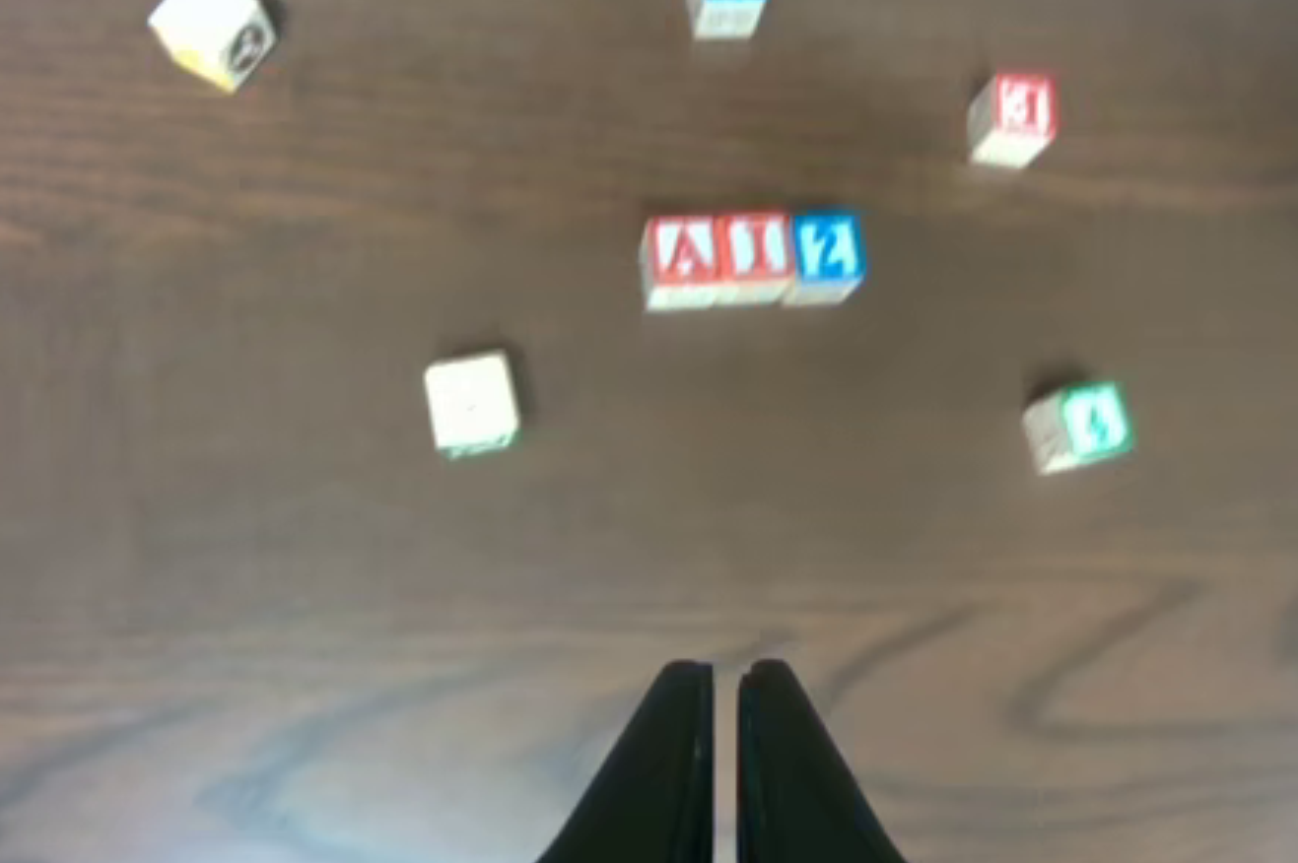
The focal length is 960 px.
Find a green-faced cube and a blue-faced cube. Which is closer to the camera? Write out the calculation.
Green-faced cube: at (465, 382), depth ≈ 36.4 cm
Blue-faced cube: at (826, 237), depth ≈ 40.8 cm
Comparison: 36.4 < 40.8
Closer to the camera: green-faced cube
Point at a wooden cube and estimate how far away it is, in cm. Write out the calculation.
Position in the image: (1012, 113)
Endpoints: (1012, 75), (1012, 166)
Size in the image = 166 - 75 = 91 px
True size ≈ 4.3 cm
Distance = focal length * true size / size in the image = 960 * 4.3 / 91 = 45.4 cm
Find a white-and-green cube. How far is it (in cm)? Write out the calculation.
Position in the image: (1077, 424)
Endpoints: (1031, 439), (1125, 413)
Size in the image = sqrt((1125 - 1031)^2 + (439 - 413)^2) = 98 px
True size ≈ 4.1 cm
Distance = focal length * true size / size in the image = 960 * 4.1 / 98 = 40.2 cm
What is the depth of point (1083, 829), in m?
0.40
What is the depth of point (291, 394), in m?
0.38
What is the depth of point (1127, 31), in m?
0.51
